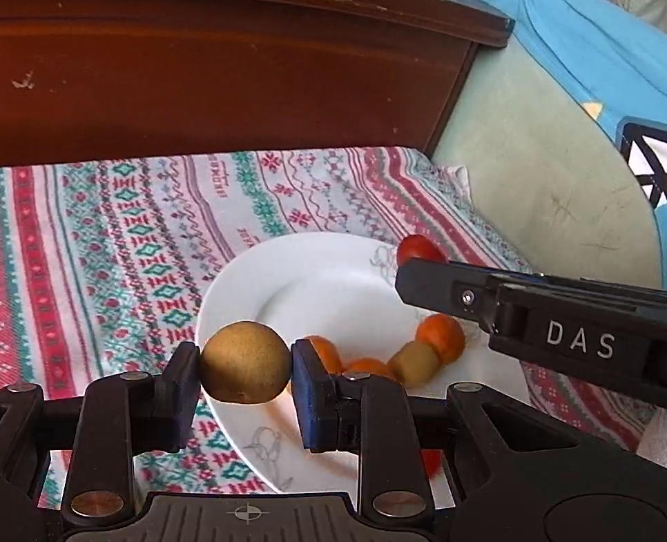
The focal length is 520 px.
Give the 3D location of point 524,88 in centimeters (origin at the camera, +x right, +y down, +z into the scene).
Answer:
(17.7, -15.8, 42.3)

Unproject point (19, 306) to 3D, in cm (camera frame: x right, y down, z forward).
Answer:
(-16.4, 2.2, 23.7)

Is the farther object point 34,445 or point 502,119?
point 502,119

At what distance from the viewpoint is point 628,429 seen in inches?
12.44

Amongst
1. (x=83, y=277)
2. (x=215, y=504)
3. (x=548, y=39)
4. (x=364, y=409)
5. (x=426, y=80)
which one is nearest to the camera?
(x=215, y=504)

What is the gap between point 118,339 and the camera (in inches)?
9.72

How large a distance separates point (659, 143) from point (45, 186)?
0.43 metres

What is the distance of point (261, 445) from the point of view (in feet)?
0.73

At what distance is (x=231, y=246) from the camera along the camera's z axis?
0.33 metres

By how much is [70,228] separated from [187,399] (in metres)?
0.22

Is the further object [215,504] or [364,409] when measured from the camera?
[364,409]

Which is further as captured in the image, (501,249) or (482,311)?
(501,249)

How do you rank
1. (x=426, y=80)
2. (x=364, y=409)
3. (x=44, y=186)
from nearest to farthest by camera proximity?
(x=364, y=409) → (x=44, y=186) → (x=426, y=80)

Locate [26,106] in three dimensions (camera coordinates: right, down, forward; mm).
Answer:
(-196, -105, 278)

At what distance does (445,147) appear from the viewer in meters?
0.51

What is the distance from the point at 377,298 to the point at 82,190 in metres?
0.20

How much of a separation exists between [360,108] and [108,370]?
297mm

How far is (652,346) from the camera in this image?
0.10 meters

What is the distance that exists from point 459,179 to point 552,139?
0.11m

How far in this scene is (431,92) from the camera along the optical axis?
0.45m

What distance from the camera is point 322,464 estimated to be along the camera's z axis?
233 millimetres

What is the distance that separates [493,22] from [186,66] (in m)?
0.27

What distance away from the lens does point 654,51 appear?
31.1 centimetres
